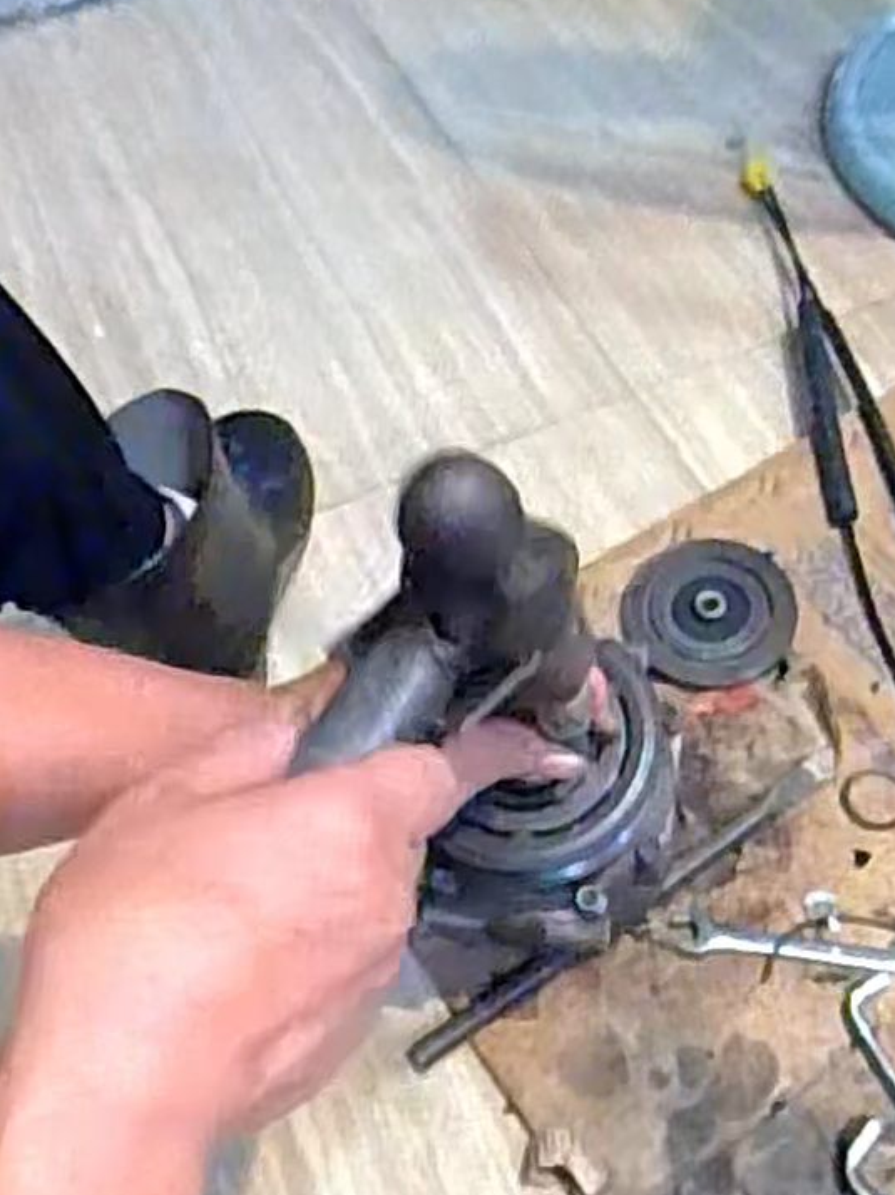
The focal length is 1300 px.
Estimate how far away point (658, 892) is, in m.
0.697
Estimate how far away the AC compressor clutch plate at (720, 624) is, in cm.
80.8
